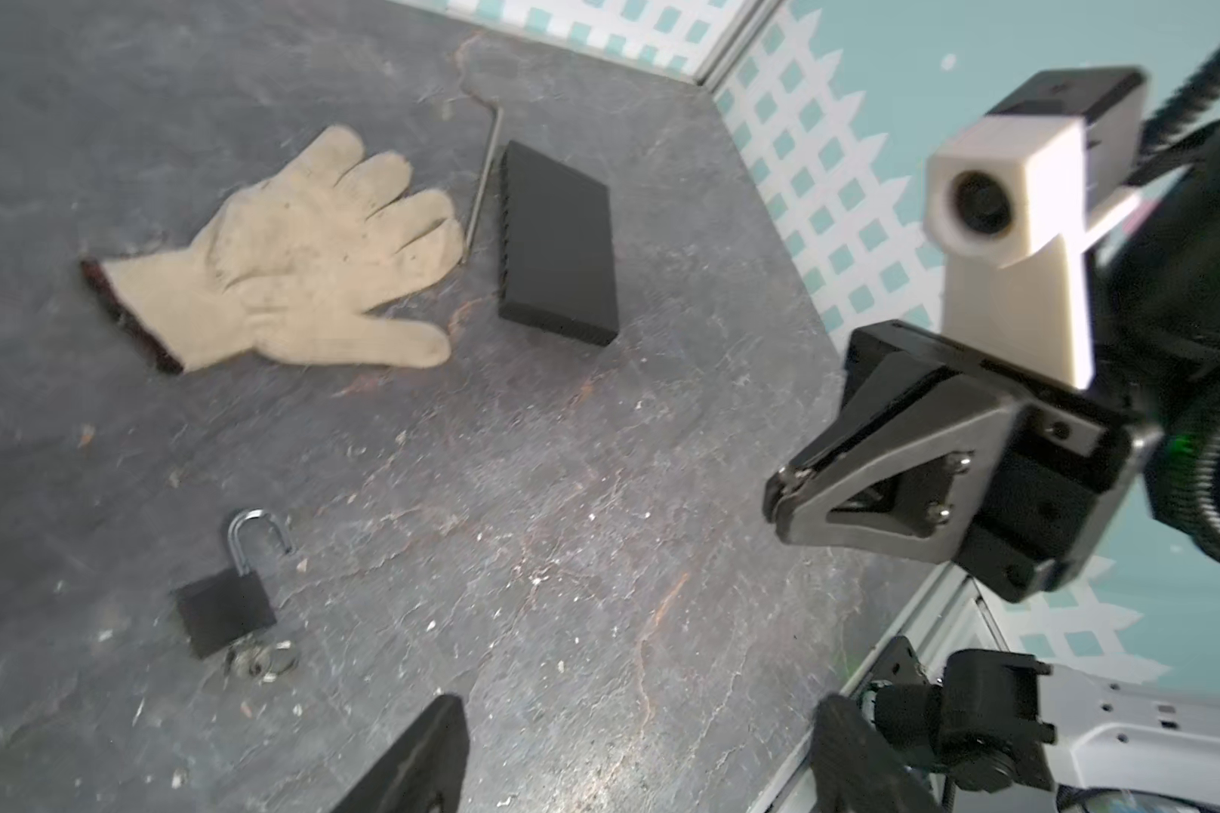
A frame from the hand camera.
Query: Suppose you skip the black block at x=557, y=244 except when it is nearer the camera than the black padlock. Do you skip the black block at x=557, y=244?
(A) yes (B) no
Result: A
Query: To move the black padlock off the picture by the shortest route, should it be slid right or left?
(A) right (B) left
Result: B
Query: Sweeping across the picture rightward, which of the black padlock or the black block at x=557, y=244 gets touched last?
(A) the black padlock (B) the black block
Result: B
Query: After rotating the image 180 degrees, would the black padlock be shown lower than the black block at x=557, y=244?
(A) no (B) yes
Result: A
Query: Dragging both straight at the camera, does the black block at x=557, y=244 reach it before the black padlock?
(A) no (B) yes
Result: A
